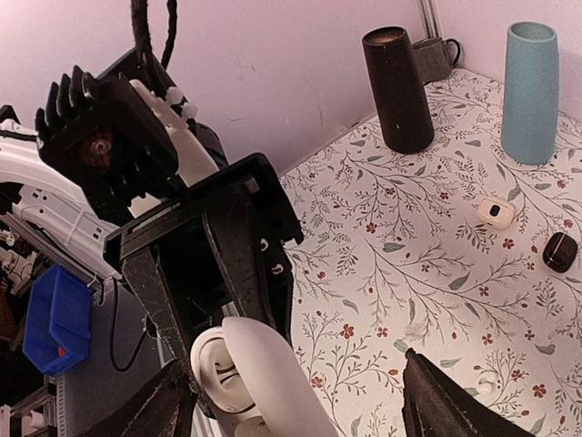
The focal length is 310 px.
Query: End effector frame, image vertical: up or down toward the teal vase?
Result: up
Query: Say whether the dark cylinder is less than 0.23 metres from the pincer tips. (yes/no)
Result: no
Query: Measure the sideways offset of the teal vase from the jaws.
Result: right by 0.304 metres
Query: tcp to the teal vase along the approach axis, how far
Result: 0.270 metres
